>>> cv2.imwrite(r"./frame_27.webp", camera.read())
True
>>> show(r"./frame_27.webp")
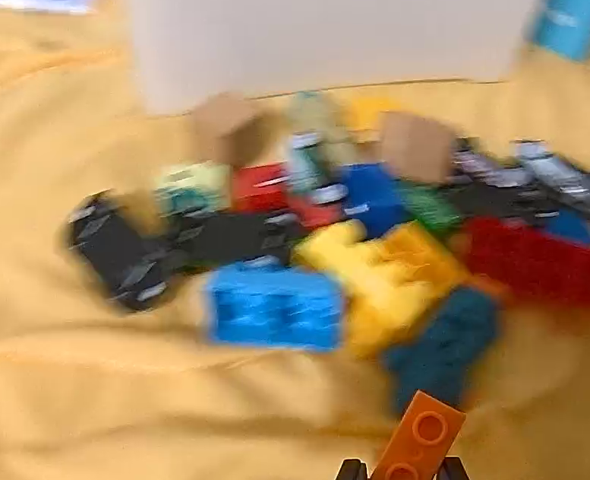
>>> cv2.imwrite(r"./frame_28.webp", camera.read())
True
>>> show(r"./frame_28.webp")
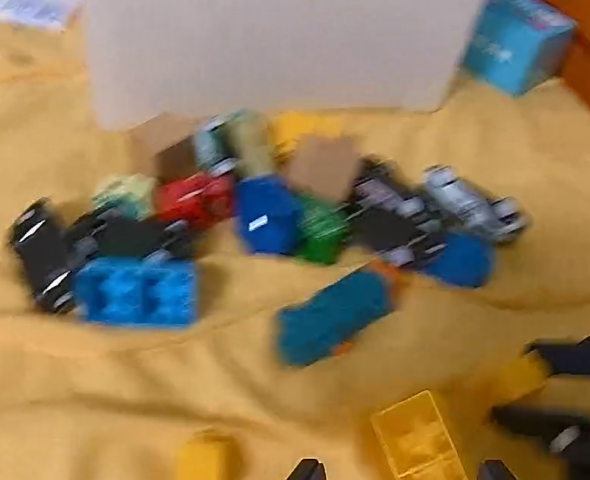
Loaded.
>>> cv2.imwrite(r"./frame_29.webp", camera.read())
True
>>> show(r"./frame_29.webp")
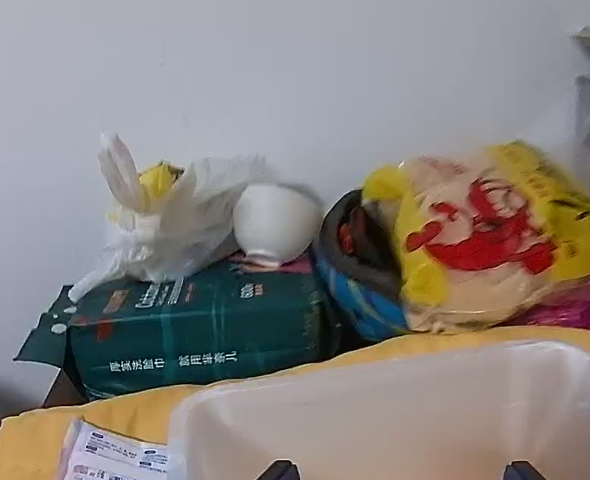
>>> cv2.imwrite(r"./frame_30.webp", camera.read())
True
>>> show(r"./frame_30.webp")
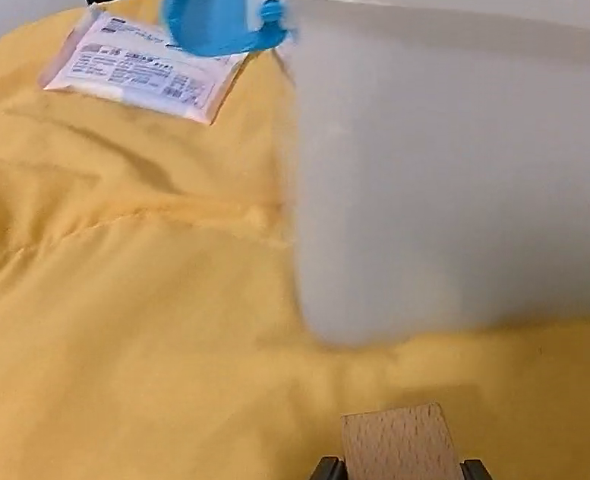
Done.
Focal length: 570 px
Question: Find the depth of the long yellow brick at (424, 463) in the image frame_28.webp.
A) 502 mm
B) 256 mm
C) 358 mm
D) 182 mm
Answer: D

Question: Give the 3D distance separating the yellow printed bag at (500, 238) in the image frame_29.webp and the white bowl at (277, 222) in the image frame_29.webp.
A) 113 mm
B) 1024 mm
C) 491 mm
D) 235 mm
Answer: D

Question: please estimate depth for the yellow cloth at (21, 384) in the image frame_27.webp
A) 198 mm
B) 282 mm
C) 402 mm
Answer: A

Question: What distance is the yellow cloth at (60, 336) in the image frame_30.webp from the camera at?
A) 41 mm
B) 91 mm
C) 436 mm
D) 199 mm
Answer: D

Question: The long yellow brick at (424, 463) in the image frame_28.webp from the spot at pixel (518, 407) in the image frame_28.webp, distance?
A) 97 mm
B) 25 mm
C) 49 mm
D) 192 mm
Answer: C

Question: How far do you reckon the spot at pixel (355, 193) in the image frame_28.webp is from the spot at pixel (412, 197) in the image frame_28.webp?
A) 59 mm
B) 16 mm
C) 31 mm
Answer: C

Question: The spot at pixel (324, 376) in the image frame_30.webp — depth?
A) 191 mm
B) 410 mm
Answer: A

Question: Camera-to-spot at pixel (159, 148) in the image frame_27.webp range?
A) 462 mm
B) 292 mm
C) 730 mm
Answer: B

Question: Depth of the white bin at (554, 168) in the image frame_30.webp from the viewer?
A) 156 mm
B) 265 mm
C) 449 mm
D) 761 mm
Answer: A

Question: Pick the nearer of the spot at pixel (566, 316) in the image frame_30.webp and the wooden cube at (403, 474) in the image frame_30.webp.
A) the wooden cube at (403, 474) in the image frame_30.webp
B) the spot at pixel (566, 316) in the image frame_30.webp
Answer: A

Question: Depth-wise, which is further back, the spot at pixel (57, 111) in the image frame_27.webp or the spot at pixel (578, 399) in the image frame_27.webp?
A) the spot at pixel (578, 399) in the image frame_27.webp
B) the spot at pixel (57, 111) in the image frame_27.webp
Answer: B

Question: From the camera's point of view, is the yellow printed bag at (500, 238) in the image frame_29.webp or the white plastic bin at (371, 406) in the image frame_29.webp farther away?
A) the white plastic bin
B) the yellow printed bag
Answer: B

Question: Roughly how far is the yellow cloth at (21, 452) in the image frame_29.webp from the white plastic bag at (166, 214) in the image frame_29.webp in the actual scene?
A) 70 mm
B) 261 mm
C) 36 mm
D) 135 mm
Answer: B

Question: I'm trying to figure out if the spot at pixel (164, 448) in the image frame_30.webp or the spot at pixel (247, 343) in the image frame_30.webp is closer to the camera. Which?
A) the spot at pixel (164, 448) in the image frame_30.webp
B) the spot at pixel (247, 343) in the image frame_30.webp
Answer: A

